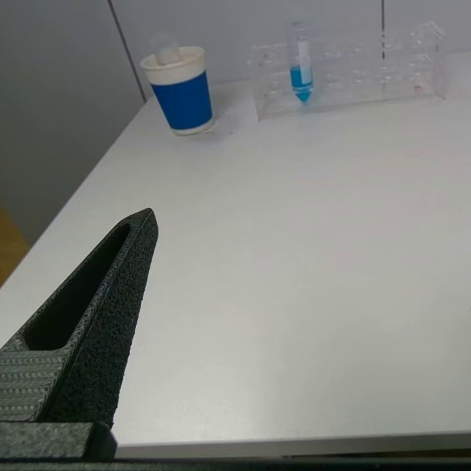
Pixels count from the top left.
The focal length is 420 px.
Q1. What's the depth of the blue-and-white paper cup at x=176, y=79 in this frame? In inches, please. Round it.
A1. 20

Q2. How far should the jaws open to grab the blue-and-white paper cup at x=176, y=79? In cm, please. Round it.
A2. 6

